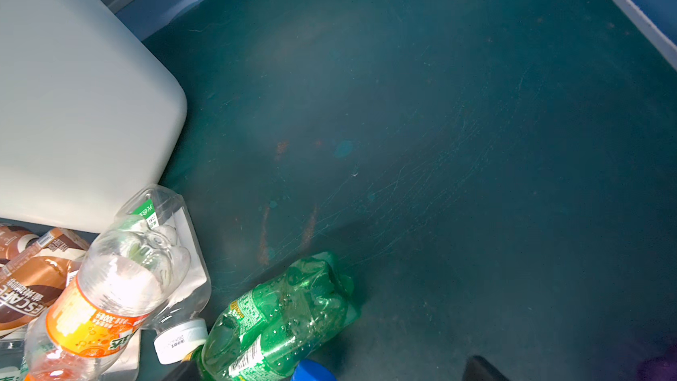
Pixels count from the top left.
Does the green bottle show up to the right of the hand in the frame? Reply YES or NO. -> NO
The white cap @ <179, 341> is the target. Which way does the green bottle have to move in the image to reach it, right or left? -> Left
